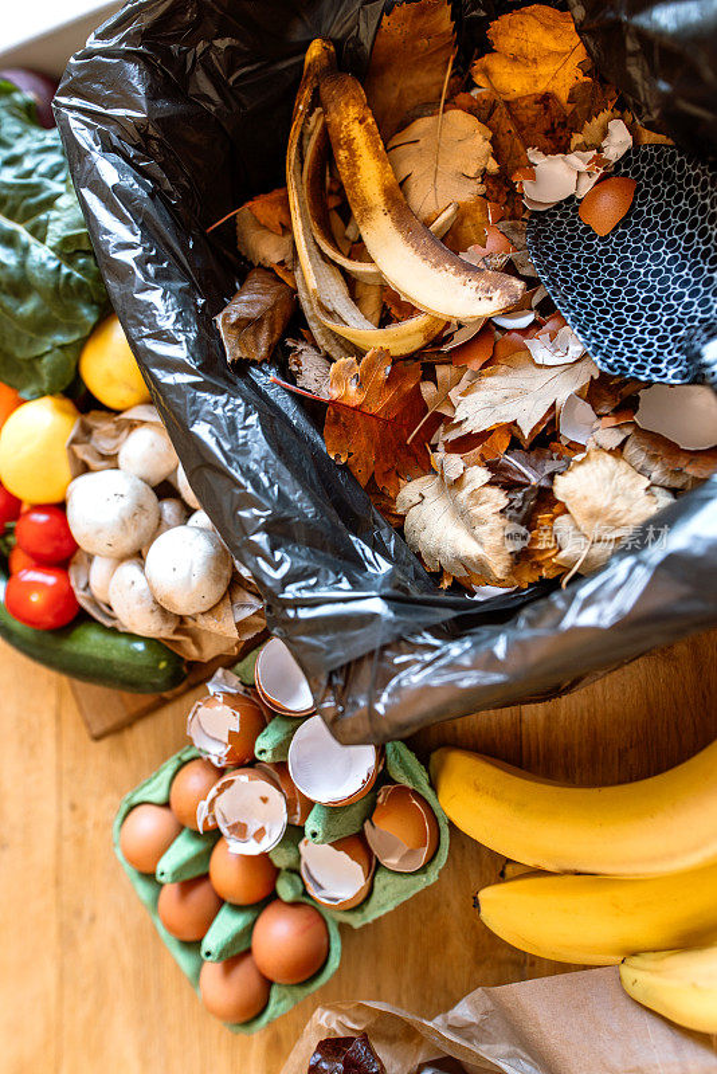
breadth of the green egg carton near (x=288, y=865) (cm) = 15.6
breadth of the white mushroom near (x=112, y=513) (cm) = 5.3
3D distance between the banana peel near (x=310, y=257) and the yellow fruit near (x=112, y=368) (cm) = 15.7
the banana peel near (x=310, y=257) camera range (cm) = 63.9
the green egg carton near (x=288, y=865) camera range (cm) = 70.4
